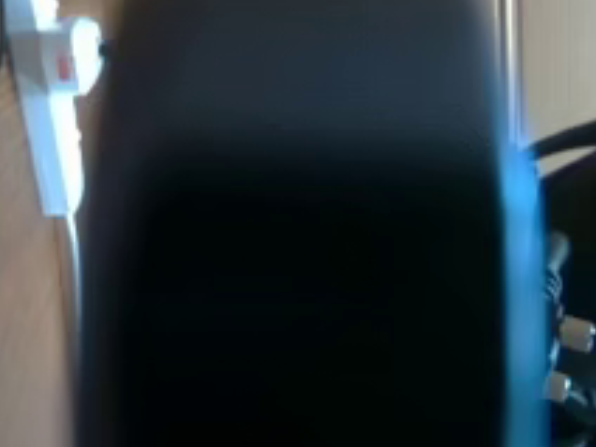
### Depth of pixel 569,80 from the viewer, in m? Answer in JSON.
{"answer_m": 1.021}

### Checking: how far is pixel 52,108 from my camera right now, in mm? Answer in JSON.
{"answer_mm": 650}

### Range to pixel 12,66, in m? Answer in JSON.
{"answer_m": 0.623}

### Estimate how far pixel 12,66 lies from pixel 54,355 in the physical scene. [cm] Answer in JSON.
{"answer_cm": 22.2}

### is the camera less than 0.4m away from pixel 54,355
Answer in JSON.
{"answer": false}

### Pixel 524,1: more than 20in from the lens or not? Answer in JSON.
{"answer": true}

